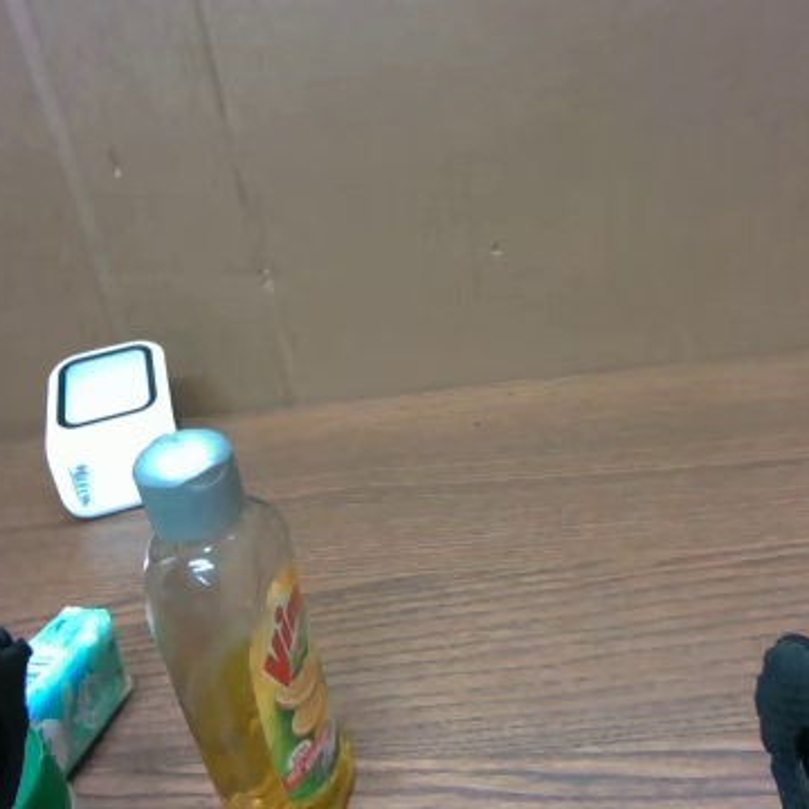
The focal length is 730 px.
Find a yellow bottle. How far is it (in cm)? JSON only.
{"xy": [221, 571], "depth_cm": 23.0}
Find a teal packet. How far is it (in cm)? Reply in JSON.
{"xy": [75, 684], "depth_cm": 32.0}
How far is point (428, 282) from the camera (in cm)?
60.5
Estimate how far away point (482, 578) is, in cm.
40.4
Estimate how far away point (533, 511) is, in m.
0.46
